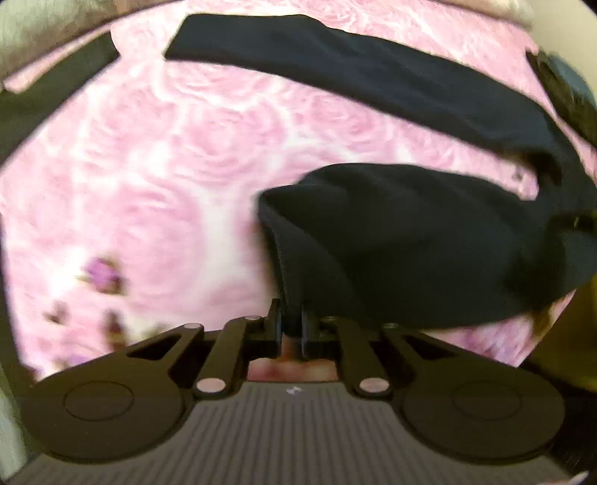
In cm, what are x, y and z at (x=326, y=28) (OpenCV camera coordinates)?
(4.8, -31.3, 32.1)

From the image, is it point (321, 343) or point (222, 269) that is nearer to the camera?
point (321, 343)

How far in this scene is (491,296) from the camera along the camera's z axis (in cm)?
25.7

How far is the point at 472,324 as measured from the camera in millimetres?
251

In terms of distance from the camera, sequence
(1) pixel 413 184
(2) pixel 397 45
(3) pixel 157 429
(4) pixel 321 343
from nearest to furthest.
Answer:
(3) pixel 157 429 < (4) pixel 321 343 < (1) pixel 413 184 < (2) pixel 397 45

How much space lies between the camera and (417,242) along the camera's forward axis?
0.830 ft

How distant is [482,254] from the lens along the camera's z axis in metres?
0.26

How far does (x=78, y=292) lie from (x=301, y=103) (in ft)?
1.02

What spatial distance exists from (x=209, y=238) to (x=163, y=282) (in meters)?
0.06

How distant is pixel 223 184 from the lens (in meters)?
0.26

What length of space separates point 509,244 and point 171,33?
53.8cm

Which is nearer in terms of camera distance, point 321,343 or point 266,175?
point 321,343

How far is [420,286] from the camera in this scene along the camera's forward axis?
0.817 ft

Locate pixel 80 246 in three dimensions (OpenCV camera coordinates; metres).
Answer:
(-0.218, 0.005, 0.224)

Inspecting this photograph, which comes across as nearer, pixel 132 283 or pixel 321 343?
pixel 321 343

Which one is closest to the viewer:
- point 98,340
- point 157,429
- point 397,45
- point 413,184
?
point 157,429

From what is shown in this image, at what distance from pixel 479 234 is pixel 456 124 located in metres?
0.16

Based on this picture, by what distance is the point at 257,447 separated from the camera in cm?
4.4

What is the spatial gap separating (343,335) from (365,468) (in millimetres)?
57

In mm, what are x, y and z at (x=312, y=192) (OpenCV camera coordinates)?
(17, -44, 249)

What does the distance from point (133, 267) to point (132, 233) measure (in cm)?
3.2

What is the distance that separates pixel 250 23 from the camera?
0.31 m

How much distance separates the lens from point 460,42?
1.200ft
